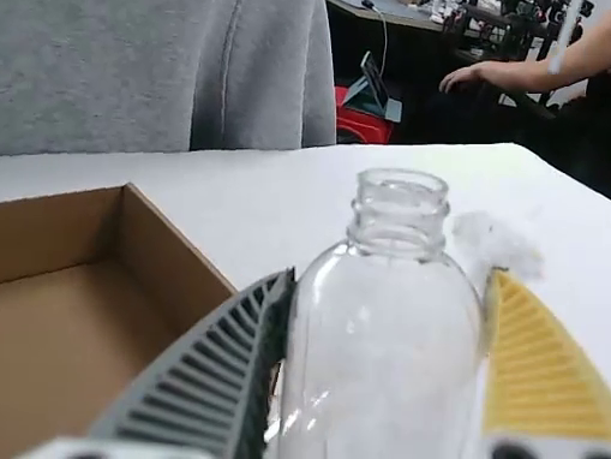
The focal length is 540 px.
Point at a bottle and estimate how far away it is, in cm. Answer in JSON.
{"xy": [385, 350], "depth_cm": 10.3}
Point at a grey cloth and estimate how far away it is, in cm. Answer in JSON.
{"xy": [119, 39], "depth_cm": 41.4}
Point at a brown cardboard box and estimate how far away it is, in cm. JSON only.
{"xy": [87, 281], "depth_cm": 31.3}
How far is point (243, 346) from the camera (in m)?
0.10
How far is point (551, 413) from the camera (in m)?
0.09
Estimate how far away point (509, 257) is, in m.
0.47
